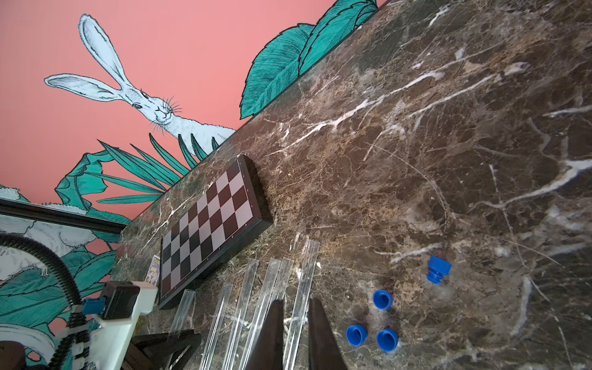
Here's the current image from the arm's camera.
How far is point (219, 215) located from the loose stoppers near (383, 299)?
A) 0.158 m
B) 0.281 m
B)
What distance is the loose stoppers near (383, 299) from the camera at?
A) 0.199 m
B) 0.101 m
A)
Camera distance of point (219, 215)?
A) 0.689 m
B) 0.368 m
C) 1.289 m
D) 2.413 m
B)
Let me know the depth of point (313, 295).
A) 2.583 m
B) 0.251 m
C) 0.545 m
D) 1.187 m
B)
